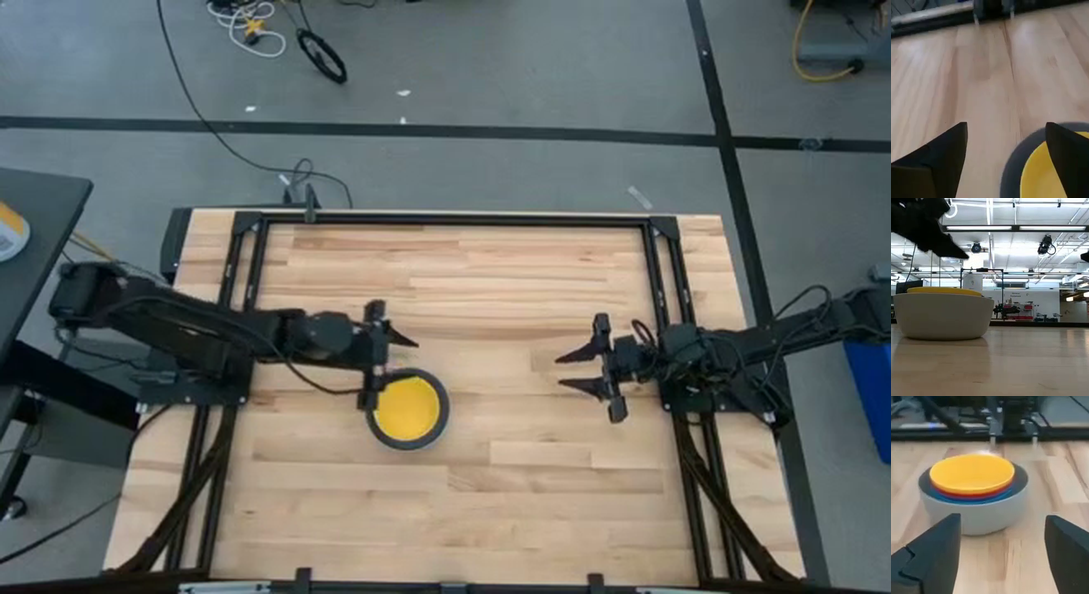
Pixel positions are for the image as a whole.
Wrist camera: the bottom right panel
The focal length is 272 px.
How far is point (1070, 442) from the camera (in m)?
0.693
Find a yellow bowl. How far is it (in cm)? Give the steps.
Pixel: (971, 472)
Endpoints: (929, 474), (1014, 474)
Apparent size = 1014 - 929 = 85 px
Physical size ≈ 11.6 cm
Distance = focal length × physical size / apparent size = 272 × 11.6 / 85 = 37.1 cm
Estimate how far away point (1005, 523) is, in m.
0.353
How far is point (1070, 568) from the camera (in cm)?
8.2
